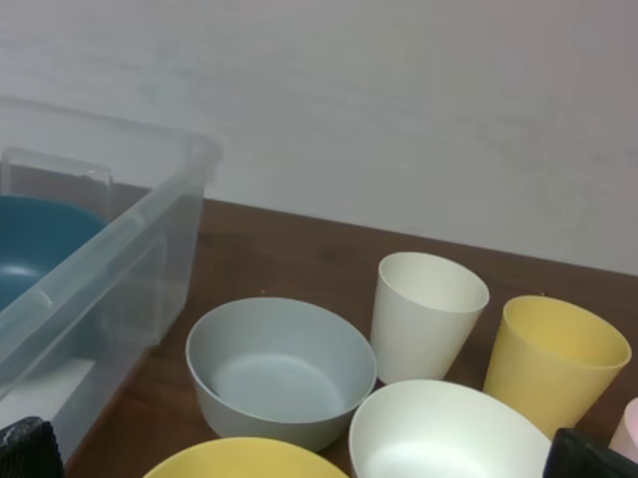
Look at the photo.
Prompt: To measure how far the yellow cup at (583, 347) is from the gripper, holding the tape's zero end at the gripper, which way would the tape run as seen from the camera, right or left?
Response: Right.

Prompt: Measured horizontally, which side edge of the photo is a longer distance from the white bowl at (450, 452): left or right?
Response: Left.

